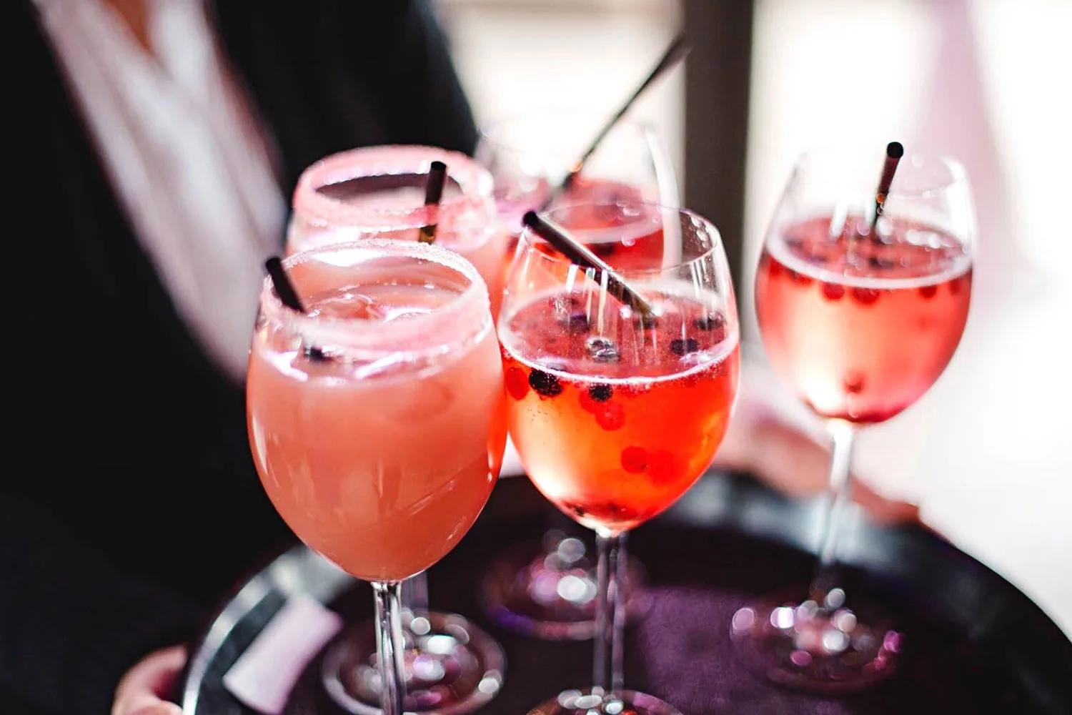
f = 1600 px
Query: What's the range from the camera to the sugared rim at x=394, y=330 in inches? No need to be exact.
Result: 19
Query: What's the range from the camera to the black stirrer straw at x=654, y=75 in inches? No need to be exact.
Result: 24
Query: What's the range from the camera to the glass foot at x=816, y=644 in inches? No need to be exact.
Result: 24
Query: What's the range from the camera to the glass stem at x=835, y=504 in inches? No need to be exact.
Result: 25
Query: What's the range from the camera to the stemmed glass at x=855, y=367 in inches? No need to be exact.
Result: 23
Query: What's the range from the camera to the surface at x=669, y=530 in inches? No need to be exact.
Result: 26
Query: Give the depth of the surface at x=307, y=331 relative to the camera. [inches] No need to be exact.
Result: 19
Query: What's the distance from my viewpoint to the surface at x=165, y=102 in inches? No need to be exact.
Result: 32
